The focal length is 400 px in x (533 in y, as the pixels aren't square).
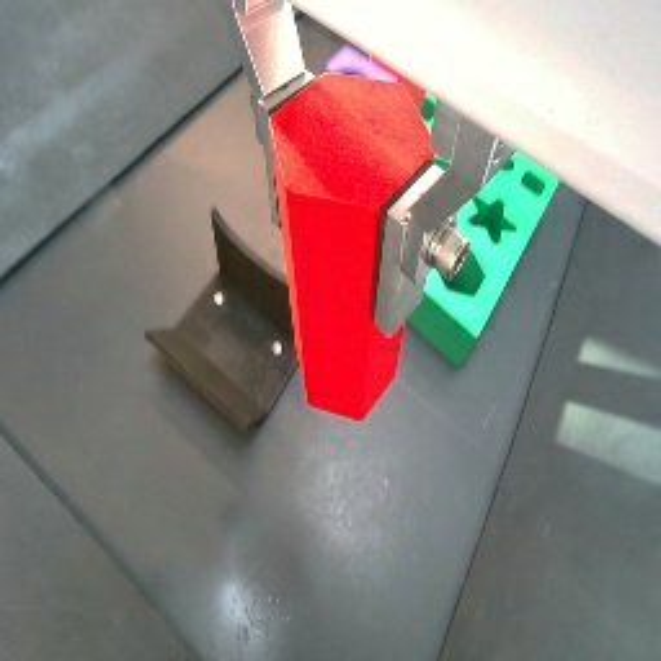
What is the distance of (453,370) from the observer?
16.71 inches

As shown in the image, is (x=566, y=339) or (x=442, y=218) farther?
(x=566, y=339)

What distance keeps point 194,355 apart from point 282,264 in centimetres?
12.8

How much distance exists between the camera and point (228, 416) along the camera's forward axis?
0.346m

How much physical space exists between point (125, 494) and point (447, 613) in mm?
284

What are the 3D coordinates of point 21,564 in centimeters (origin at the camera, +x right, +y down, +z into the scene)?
(-21.0, 12.3, 27.9)

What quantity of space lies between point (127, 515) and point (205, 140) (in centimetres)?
36.0

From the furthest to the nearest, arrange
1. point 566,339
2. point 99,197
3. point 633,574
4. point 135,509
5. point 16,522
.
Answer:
point 99,197, point 566,339, point 135,509, point 16,522, point 633,574

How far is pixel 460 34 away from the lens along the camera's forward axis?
2.65 inches

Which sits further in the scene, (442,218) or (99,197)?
(99,197)

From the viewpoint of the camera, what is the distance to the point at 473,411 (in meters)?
0.407

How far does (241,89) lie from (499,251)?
0.394m

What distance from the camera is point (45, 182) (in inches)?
17.23

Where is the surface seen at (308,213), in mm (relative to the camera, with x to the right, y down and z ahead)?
(-4, -24, 110)

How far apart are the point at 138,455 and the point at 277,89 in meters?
0.310

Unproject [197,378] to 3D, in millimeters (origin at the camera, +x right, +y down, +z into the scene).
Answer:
(-110, 32, 354)

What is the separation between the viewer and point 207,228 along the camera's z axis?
47.1 cm

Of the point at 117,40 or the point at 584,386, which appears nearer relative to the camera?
the point at 584,386

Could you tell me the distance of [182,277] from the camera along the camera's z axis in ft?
1.443

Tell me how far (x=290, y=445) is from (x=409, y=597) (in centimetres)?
14.1

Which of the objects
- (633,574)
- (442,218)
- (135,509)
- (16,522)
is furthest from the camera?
(135,509)

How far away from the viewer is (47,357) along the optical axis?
389 mm

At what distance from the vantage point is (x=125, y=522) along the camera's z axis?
33.7 cm
